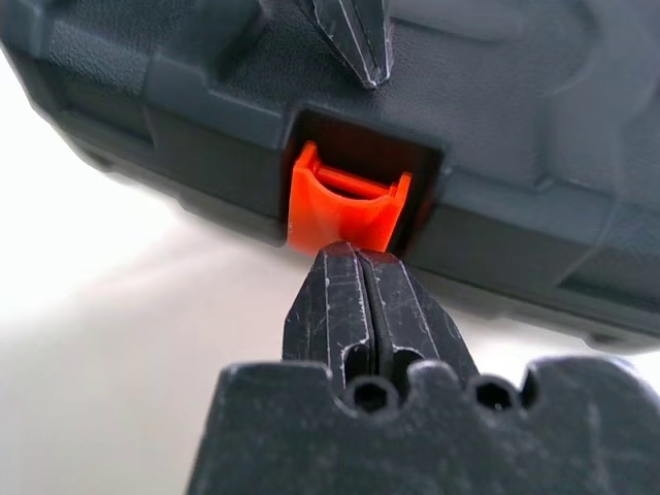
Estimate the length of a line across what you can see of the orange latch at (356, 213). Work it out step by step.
Physical size ≈ 2.6 cm
Opposite edges: (290, 191), (395, 226)
Size in the image = √((395 - 290)² + (226 - 191)²) = 111 px
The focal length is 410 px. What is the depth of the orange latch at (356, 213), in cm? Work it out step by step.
Depth = focal length · physical size / size in the image = 410 · 2.6 / 111 = 9.6 cm
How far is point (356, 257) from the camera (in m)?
0.086
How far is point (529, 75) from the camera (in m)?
0.108
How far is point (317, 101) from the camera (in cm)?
9.6
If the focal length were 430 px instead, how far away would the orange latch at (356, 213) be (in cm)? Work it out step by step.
Depth = focal length · physical size / size in the image = 430 · 2.6 / 111 = 10.1 cm
